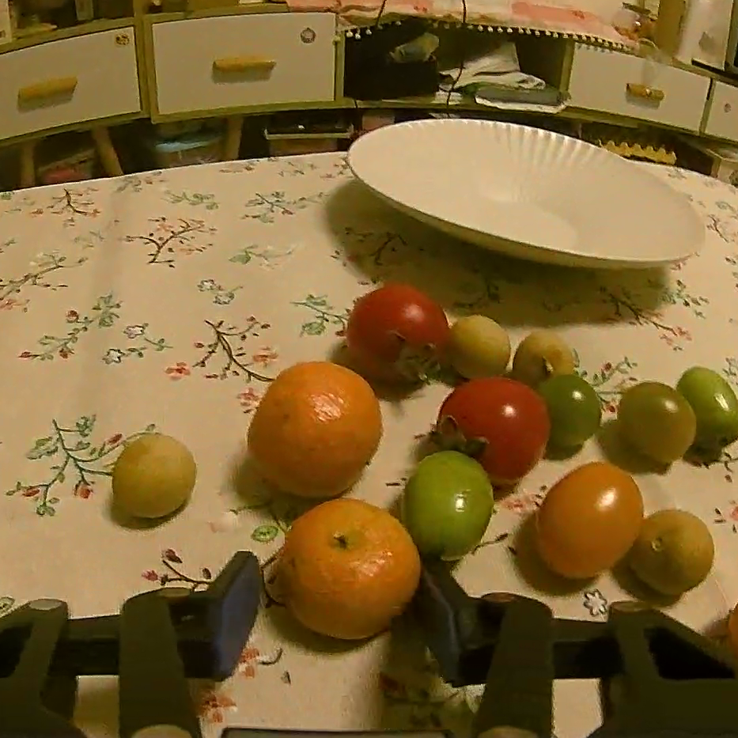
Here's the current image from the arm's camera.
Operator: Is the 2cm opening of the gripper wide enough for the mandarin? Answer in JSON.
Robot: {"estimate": false}
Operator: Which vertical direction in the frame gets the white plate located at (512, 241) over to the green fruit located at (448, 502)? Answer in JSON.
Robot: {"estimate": "down"}
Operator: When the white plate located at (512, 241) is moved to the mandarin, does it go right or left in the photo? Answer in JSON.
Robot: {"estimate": "left"}
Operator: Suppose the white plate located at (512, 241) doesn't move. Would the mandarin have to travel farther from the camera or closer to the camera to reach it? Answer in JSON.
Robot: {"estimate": "farther"}
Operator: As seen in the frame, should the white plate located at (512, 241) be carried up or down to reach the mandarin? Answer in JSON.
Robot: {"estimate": "down"}
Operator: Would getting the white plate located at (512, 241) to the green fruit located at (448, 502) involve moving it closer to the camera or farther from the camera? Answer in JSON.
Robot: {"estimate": "closer"}
